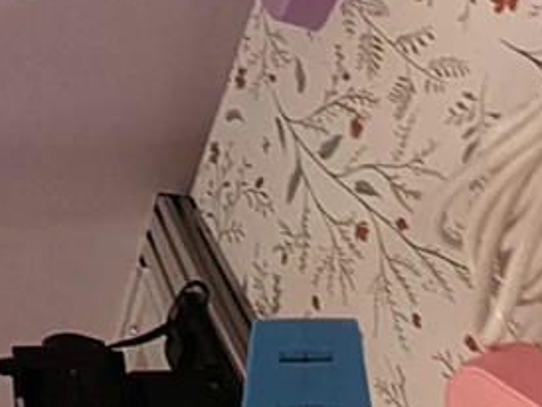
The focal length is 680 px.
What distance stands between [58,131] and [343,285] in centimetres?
30.3

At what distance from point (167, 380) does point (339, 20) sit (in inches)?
10.06

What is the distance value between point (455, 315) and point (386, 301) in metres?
0.05

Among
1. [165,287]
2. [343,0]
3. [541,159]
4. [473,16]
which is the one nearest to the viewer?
[541,159]

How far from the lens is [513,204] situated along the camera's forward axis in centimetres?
23.7

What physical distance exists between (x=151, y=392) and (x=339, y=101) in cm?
22.1

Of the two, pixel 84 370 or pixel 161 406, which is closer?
pixel 84 370

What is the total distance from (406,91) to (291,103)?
112 millimetres

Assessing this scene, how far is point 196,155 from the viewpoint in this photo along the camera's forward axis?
1.986ft

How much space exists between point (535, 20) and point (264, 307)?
9.92 inches

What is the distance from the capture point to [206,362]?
0.48 metres

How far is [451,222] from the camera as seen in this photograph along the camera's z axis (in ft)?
0.96

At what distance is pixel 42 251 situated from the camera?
2.014ft

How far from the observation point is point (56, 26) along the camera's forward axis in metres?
0.49

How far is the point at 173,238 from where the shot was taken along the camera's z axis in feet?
1.92

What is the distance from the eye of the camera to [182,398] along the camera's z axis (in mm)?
432

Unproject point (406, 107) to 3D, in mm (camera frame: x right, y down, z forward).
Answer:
(67, -47, 325)

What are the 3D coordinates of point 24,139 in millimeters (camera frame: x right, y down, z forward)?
(-206, -50, 537)

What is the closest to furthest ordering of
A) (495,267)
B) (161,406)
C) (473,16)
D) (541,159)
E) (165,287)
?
(541,159) → (495,267) → (473,16) → (161,406) → (165,287)

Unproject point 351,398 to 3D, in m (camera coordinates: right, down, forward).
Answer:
(0.009, 0.023, 0.078)

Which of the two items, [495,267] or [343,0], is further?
[343,0]

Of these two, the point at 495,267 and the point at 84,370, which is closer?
the point at 495,267

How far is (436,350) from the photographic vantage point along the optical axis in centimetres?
29.6
